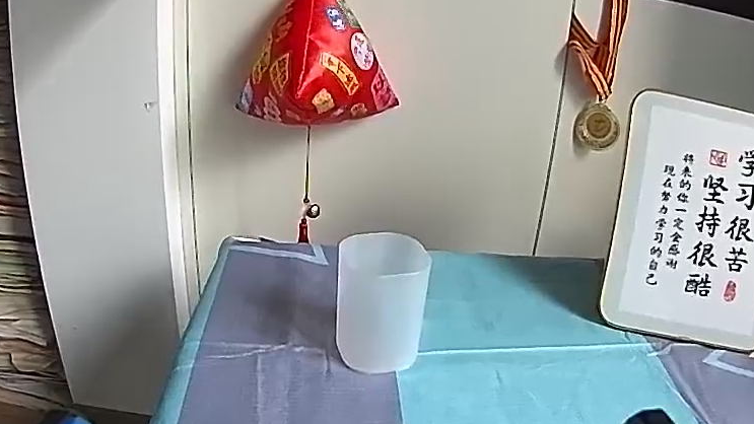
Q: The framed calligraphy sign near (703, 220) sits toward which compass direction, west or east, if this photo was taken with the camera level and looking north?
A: east
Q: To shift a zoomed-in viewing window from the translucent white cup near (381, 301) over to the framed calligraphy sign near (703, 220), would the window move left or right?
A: right
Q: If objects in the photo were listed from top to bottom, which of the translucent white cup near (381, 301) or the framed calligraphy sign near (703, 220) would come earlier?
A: the framed calligraphy sign
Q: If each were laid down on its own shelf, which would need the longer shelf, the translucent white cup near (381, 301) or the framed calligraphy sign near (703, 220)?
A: the framed calligraphy sign
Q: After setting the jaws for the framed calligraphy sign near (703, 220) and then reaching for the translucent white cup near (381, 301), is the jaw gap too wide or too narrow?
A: too wide
